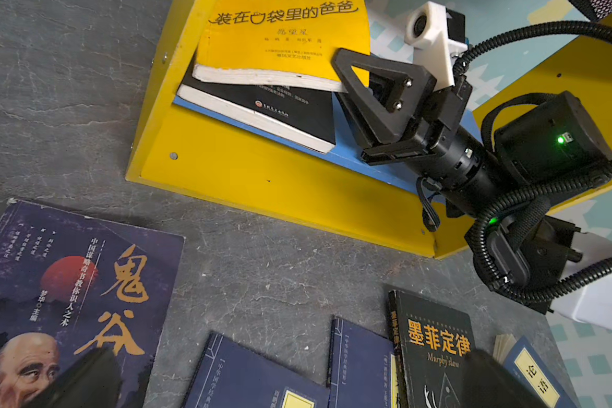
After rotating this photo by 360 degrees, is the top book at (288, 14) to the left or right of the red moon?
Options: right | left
right
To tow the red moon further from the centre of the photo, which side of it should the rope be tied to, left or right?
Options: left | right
left
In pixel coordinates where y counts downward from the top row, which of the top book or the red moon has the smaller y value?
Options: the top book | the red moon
the top book
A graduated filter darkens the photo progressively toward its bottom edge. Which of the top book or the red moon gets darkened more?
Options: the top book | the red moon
the red moon
